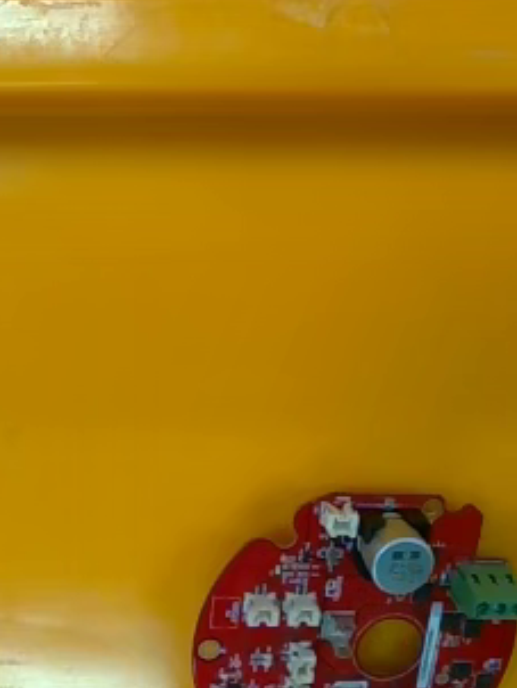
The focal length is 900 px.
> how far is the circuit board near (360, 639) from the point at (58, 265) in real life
0.126 meters.
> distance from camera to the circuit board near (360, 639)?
0.237 meters.
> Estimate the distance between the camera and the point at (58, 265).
0.219 meters.
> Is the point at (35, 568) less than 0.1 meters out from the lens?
No.
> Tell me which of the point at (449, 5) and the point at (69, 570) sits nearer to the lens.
The point at (449, 5).
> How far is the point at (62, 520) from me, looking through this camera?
0.237 meters.
